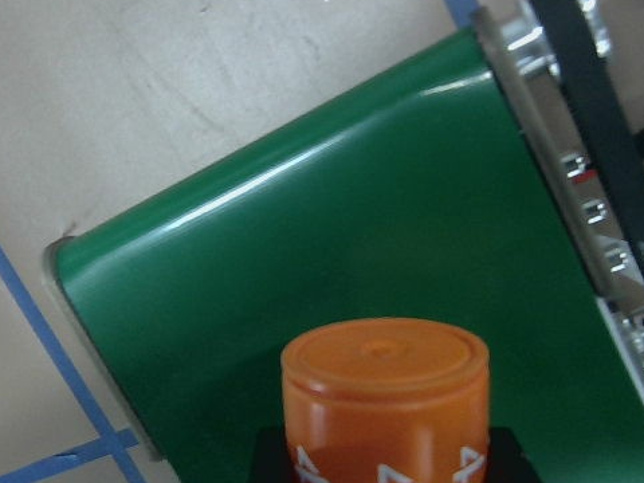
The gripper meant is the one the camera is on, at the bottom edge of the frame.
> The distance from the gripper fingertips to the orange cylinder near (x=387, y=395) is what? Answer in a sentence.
Measured at the fingertips, my distance to the orange cylinder near (x=387, y=395) is 4.6 centimetres.
